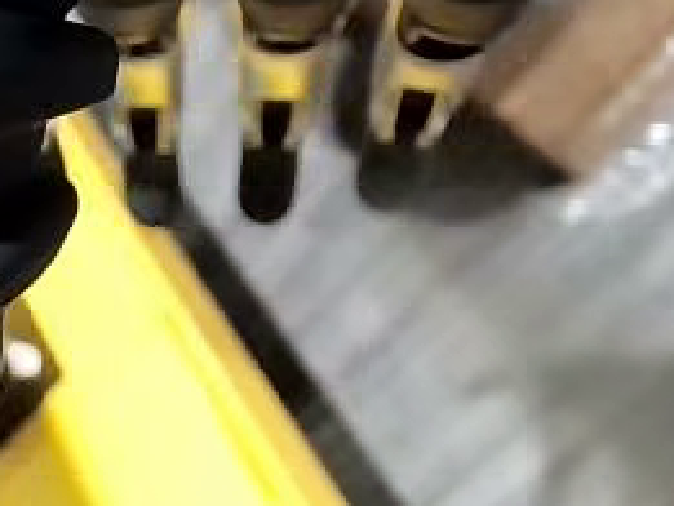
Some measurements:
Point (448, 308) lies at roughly 60.7 centimetres from the camera.
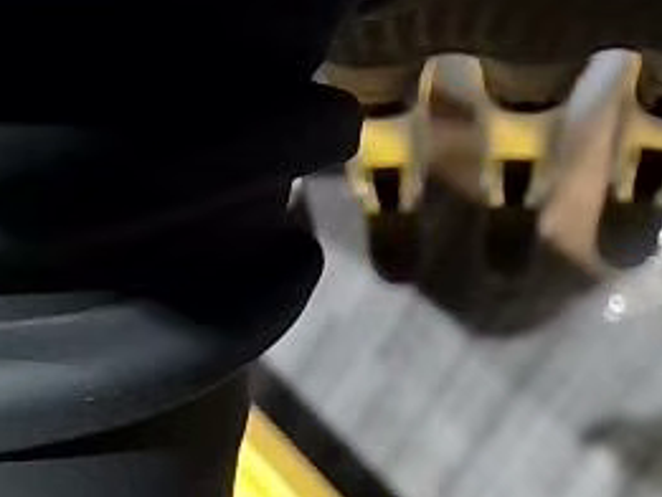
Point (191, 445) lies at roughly 7.1 centimetres from the camera.
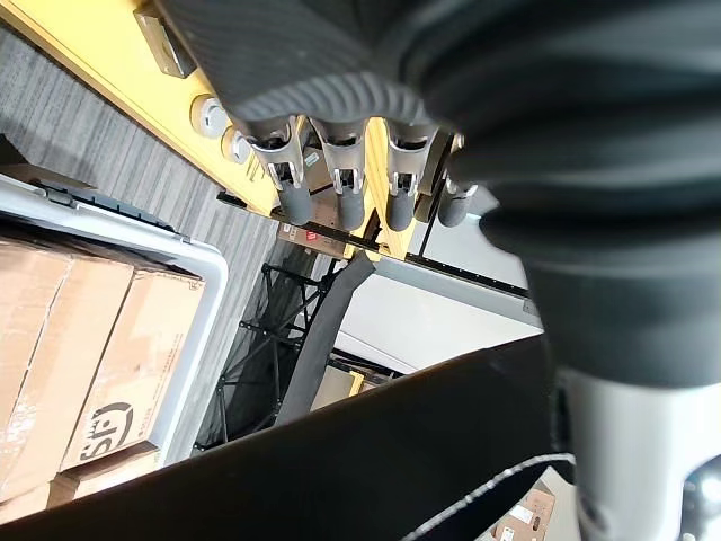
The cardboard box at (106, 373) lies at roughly 38.3 centimetres from the camera.
